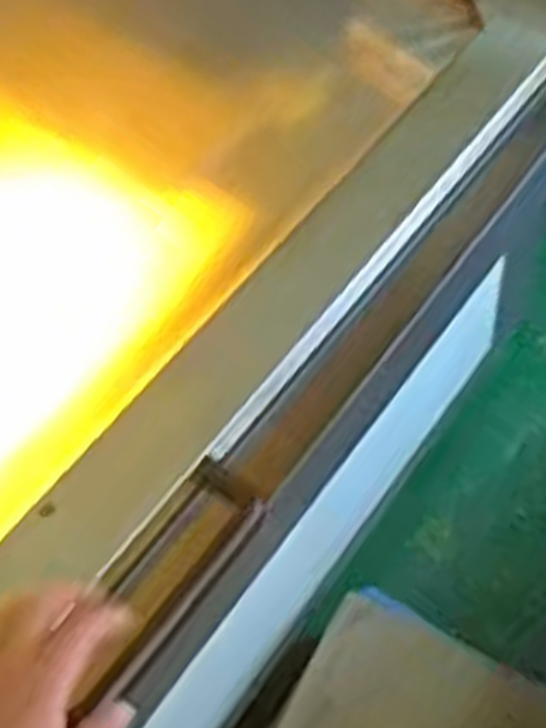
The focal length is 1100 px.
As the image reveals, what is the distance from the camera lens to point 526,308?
1964 mm

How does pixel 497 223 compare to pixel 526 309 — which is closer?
pixel 497 223

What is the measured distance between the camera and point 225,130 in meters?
1.256

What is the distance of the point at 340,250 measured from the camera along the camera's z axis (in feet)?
2.897

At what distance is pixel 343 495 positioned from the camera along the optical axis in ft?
5.137

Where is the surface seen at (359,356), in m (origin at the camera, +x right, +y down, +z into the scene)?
(0.080, -0.009, 1.033)

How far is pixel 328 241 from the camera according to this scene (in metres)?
0.890

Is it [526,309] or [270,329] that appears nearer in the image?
[270,329]

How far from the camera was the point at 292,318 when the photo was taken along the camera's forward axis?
848 millimetres

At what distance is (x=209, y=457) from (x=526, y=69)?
458 millimetres

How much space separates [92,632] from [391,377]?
525 mm

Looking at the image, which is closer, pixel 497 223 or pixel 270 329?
pixel 270 329

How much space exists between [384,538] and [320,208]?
101.5 centimetres

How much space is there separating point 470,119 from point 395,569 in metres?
1.031

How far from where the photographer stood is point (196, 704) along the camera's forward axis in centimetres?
151.6

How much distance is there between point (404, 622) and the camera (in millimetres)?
1522

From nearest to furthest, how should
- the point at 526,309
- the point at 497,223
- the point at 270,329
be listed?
1. the point at 270,329
2. the point at 497,223
3. the point at 526,309

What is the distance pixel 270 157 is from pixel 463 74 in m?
0.309

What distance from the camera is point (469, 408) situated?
1926mm

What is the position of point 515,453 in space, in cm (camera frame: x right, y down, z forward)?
(41.6, 14.9, 191.3)

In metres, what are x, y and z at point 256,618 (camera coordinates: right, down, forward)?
(-0.018, 0.327, 1.551)

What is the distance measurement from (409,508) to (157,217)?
0.808 meters

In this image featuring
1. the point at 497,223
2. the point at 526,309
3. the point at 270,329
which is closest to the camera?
the point at 270,329
